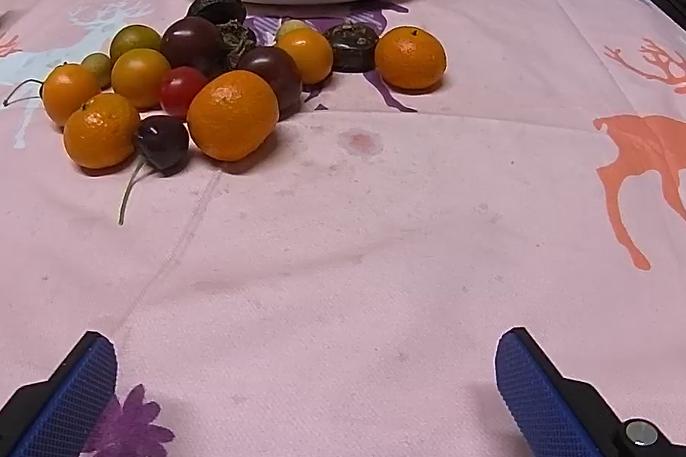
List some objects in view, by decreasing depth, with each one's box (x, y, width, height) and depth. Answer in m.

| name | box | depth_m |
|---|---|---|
| dark purple plum | [160, 16, 68, 61] | 0.274 |
| red cherry tomato | [160, 66, 48, 53] | 0.251 |
| dark purple plum | [236, 46, 66, 73] | 0.244 |

